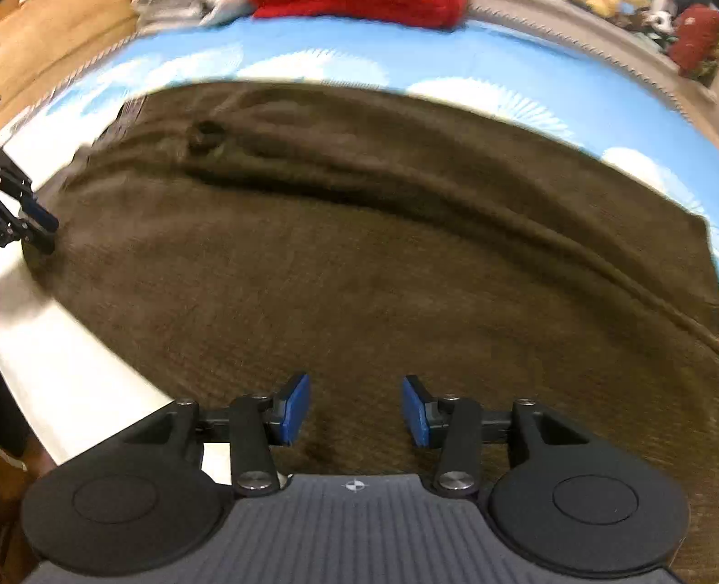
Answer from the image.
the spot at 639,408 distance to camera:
19.5 centimetres
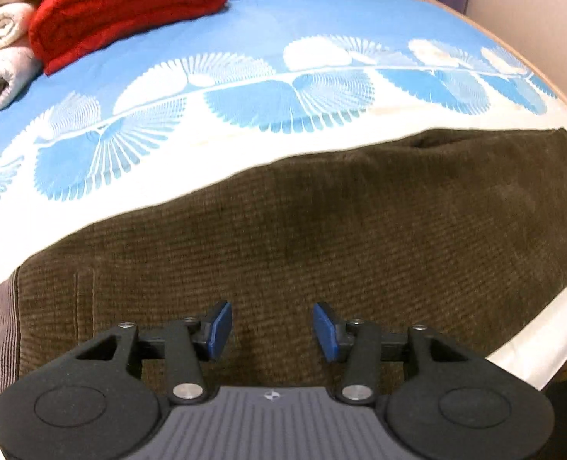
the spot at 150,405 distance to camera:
5.1 centimetres
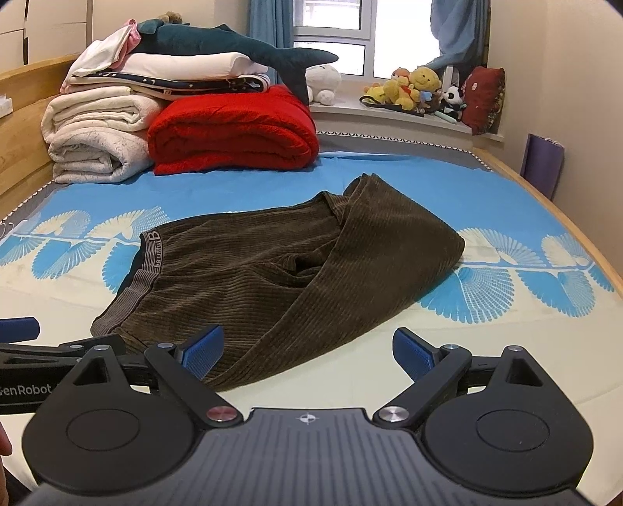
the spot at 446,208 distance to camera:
75.9 centimetres
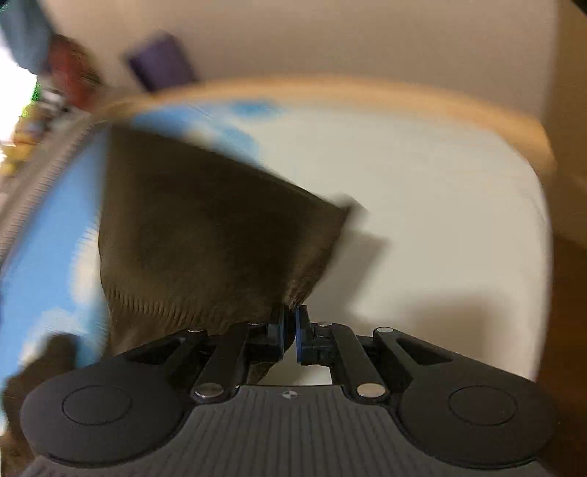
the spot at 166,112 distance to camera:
64.1 centimetres
